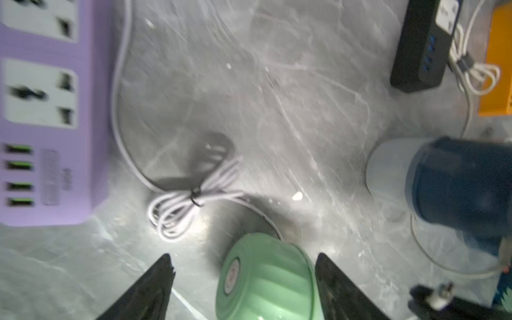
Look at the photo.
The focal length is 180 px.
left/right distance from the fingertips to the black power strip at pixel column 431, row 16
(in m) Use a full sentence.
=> The arm's lateral step to align the jaws with the black power strip at pixel column 431, row 16 is 0.210 meters right.
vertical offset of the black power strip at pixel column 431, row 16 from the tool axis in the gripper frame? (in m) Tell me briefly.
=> The gripper should go 0.134 meters up.
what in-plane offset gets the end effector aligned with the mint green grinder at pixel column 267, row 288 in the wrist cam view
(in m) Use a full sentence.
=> The sideways and vertical offset from the gripper's axis to the mint green grinder at pixel column 267, row 288 is 0.013 meters right and 0.037 meters down.
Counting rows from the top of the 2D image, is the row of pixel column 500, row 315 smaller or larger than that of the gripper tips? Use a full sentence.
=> The row number is larger for pixel column 500, row 315.
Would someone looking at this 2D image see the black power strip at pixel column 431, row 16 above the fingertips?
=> Yes.
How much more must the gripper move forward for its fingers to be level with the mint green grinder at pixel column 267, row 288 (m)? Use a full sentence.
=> The mint green grinder at pixel column 267, row 288 lies ahead of the gripper tips, along the gripper axis, by 0.009 meters.
